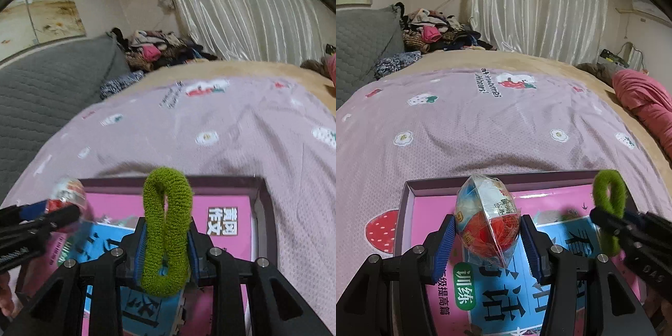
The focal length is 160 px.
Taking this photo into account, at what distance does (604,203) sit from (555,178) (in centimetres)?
7.6

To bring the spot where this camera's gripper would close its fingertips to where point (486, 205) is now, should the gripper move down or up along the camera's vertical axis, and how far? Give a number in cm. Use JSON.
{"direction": "up", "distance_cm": 1.8}

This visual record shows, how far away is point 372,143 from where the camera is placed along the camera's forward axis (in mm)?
208

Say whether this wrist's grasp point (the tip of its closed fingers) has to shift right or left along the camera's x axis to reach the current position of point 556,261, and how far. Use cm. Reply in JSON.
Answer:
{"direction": "right", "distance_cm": 4.0}

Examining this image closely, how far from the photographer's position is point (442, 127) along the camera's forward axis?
24.8 centimetres

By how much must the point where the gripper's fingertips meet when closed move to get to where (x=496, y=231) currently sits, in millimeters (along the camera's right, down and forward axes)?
(8, -3, -34)

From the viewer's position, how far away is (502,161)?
0.21m

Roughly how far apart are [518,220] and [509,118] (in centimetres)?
22.4

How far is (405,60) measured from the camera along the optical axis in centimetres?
63.7

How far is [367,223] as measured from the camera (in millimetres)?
133

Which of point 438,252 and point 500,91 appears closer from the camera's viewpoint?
point 438,252

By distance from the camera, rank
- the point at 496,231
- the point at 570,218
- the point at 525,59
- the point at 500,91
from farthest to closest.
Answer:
the point at 525,59 → the point at 500,91 → the point at 570,218 → the point at 496,231

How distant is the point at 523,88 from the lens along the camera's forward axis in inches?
16.51

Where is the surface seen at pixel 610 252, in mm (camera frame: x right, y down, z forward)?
(113, 83, 121)

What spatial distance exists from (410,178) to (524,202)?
15.0cm

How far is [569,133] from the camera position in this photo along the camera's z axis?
0.29 m

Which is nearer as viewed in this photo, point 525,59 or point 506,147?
point 506,147

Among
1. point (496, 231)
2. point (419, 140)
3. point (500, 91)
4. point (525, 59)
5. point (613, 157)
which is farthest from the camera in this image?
point (525, 59)

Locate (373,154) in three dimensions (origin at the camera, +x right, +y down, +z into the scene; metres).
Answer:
(-0.210, -0.025, 0.195)

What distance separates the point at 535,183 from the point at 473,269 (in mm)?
123

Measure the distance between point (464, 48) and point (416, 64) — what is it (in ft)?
2.27

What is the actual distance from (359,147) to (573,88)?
2.211ft

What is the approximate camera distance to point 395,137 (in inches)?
8.74

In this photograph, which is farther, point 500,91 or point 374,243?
point 500,91

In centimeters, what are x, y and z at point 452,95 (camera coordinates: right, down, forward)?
(-11.8, -17.4, 33.5)

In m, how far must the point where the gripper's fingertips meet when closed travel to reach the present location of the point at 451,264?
0.07

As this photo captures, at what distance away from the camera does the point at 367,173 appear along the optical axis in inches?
6.82
